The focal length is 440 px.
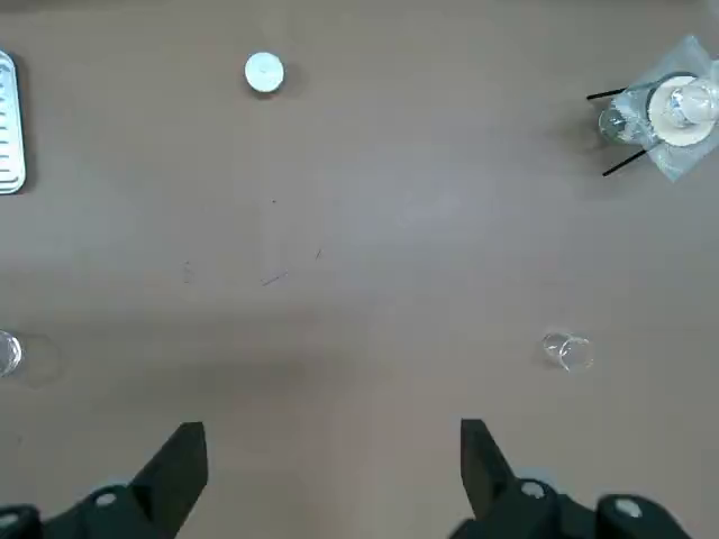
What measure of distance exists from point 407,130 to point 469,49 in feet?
0.490

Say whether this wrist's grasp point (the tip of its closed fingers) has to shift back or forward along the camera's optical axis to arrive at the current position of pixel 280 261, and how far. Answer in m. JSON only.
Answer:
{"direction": "forward", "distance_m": 0.487}

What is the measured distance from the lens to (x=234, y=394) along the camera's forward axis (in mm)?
652

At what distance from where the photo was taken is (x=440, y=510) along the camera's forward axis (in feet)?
2.210

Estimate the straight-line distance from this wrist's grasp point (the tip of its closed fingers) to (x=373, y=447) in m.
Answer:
0.553

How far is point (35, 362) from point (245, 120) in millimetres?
472

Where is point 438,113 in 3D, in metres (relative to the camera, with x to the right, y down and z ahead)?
(0.114, -0.232, 0.639)

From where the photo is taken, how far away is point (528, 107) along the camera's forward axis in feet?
2.109

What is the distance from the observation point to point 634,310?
66.7cm

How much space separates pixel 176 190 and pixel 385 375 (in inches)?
16.25

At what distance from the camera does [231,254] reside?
0.639 meters

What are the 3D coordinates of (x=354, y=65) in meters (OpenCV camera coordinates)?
(-0.010, -0.299, 0.630)

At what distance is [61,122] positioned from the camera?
2.029ft

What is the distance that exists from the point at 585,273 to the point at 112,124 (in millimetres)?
734

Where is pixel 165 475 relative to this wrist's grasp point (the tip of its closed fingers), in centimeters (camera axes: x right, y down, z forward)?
(-4.2, -0.2, -4.4)

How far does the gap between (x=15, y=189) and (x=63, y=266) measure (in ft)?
0.413

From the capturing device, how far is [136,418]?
0.648 metres

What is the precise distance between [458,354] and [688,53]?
0.488 meters

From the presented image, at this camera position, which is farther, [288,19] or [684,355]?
[684,355]

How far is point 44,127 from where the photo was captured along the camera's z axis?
618mm

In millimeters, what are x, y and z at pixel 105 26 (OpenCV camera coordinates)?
(-364, -348, 613)

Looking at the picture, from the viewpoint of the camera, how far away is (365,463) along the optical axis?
0.665 m

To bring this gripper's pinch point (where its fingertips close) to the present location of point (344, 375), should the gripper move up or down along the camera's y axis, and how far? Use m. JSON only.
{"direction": "down", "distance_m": 0.103}

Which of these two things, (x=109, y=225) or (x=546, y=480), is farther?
(x=546, y=480)

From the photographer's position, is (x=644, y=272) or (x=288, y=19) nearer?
(x=288, y=19)
